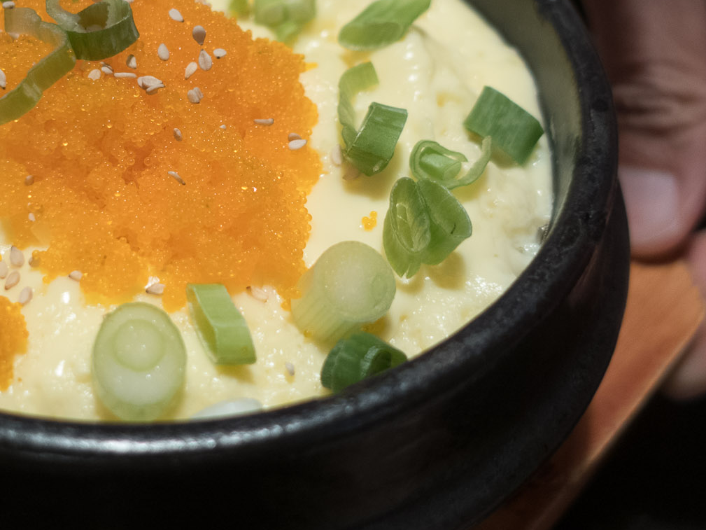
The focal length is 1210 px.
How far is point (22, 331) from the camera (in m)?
0.208
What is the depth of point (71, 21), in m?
0.232
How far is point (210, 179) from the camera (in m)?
0.218
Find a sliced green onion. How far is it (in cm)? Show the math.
Location: (138, 362)
Opposite edges: (137, 421), (138, 302)
Apparent size = sqrt((138 - 137)^2 + (421 - 302)^2) = 119 px
Real size ≈ 1.9 cm
Distance from the camera = focal length * real size / apparent size = 1210 * 1.9 / 119 = 19.3 cm
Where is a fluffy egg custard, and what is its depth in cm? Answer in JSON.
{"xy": [137, 157], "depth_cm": 22.2}
